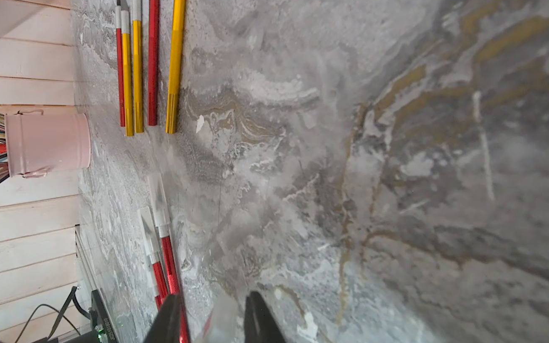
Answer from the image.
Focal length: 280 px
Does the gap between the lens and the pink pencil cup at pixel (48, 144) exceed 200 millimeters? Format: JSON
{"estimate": true}

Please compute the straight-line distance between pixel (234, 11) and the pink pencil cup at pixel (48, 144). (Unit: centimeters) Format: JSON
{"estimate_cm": 40}

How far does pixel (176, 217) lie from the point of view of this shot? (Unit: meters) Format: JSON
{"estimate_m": 0.22}

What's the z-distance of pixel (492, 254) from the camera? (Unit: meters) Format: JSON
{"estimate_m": 0.09}

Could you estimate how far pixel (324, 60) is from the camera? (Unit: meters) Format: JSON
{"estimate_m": 0.11}

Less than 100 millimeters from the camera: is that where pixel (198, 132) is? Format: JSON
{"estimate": false}

